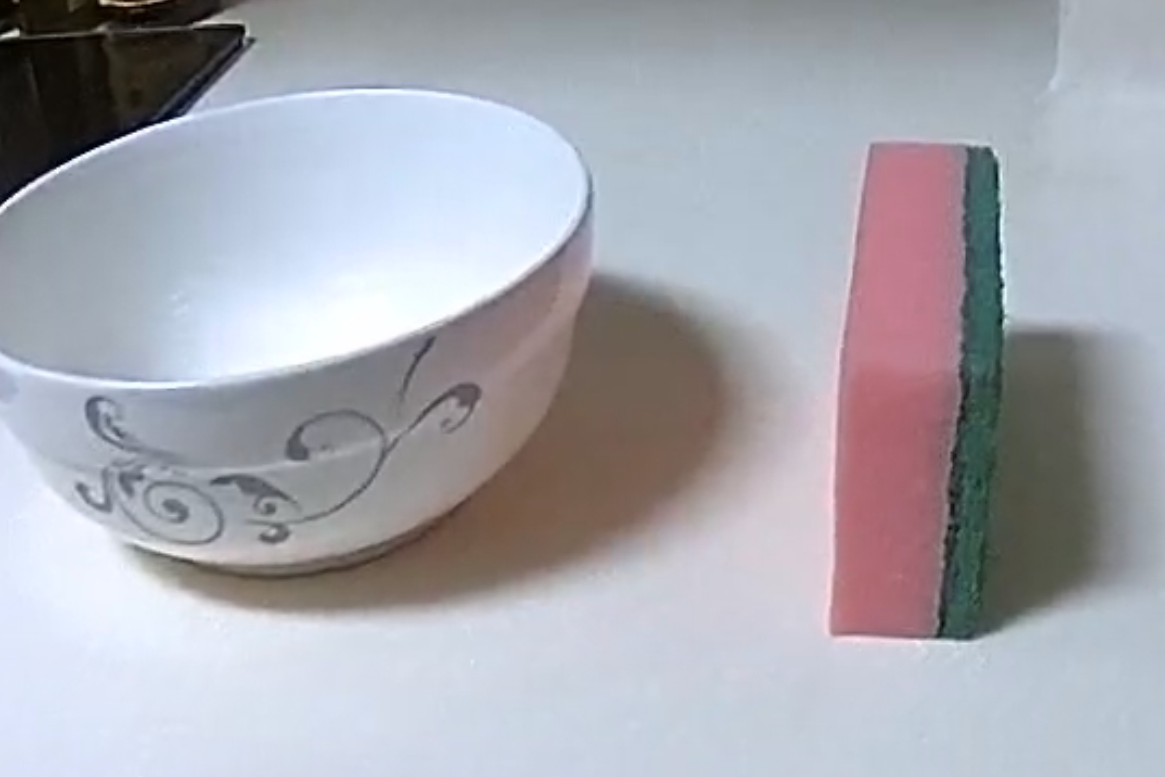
- Panning which way, left or right, would bring the sponge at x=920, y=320 through the centre of the view before it exits?
- Right
- If you covered the half of the photo that does show the part of the bowl at x=319, y=239, which half would stay visible, right or left?
- Right
- If something struck the sponge on its left as seen in the photo, would the sponge move toward the middle or the edge of the frame?
- The edge
